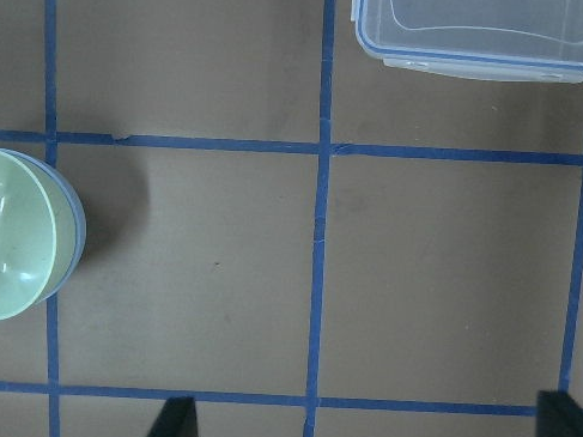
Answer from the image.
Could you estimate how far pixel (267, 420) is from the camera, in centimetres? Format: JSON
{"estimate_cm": 53.1}
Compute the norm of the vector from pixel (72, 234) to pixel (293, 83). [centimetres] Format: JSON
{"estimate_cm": 22.2}
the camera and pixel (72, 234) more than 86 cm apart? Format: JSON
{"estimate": false}
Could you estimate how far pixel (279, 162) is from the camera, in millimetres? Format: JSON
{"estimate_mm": 496}
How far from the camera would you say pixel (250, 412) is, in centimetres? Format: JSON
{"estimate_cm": 53.1}
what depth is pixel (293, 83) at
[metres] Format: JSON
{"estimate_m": 0.485}
